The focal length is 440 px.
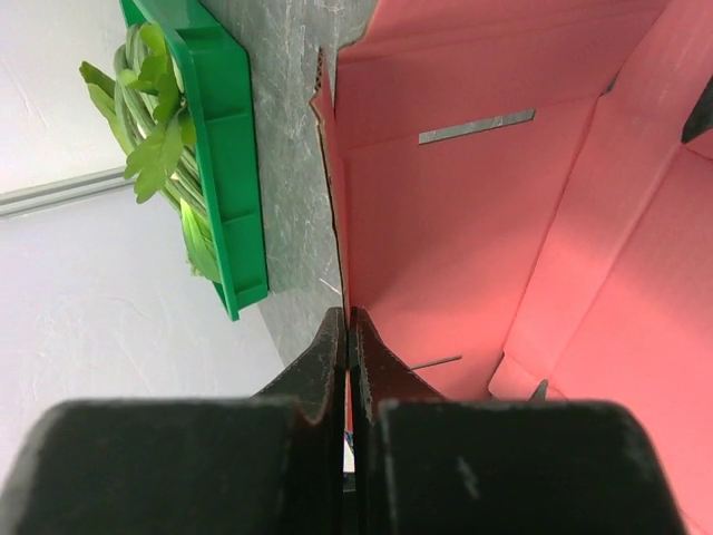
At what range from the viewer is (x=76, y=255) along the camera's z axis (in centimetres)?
73.1

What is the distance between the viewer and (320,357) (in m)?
0.102

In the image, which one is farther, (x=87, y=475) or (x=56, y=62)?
(x=56, y=62)

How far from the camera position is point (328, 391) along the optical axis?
3.21 inches

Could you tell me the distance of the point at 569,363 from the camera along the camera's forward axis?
0.157m

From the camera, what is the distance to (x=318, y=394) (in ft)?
0.264

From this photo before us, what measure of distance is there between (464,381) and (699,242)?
11.5 centimetres

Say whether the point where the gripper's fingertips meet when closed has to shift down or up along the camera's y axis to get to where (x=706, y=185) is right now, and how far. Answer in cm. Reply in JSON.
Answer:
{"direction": "up", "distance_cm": 3.8}

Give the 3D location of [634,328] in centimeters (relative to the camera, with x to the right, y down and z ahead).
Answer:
(8.4, 1.8, 12.9)

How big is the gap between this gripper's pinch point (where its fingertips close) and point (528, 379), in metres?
0.085

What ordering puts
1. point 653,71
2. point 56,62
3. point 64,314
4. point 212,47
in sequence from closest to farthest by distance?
point 653,71
point 212,47
point 56,62
point 64,314

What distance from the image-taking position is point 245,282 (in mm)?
561

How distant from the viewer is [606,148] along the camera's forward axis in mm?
122

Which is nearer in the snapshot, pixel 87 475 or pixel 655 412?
pixel 87 475

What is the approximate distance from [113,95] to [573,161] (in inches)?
19.64

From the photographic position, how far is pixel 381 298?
142 mm

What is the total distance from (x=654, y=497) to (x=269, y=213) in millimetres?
474

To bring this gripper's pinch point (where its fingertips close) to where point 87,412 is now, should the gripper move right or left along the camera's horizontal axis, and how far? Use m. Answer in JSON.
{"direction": "left", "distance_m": 0.019}

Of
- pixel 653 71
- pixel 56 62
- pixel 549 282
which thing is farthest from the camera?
pixel 56 62

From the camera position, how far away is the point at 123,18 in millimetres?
506

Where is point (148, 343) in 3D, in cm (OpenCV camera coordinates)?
(-34.5, 12.7, 72.5)

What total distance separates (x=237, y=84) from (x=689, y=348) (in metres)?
0.371

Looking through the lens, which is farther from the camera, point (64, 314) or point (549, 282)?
point (64, 314)

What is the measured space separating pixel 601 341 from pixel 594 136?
2.57 inches

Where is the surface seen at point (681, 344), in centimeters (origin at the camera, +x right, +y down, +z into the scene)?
(9.0, 2.1, 11.8)

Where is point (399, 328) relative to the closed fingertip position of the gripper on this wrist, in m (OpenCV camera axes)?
(0.018, 0.003, 0.007)

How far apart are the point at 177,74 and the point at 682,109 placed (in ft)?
1.115
